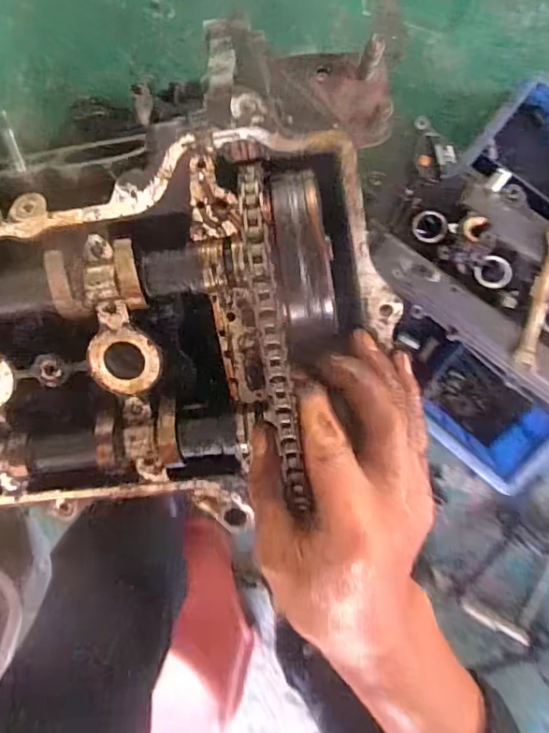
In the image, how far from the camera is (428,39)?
812 millimetres

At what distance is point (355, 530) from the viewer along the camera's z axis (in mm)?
269

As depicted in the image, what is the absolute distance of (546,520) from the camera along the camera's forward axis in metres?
0.90

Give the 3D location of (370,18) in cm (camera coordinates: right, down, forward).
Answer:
(15.6, -56.0, 78.5)

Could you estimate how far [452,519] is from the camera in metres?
0.92

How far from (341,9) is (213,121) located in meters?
0.70

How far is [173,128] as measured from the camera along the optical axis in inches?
9.82

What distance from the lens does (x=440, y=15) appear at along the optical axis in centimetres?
78.2

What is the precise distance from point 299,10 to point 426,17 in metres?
0.20

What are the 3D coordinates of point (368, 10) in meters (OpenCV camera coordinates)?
(0.152, -0.567, 0.776)

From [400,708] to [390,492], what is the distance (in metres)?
0.12

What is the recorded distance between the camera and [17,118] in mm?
770

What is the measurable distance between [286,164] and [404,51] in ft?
2.42

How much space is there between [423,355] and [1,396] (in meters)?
0.62

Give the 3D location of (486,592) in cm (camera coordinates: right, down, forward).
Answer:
(30.3, 29.9, 93.8)

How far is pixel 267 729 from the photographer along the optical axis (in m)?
1.09

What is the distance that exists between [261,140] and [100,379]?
161 mm

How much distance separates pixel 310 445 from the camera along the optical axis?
0.868 feet
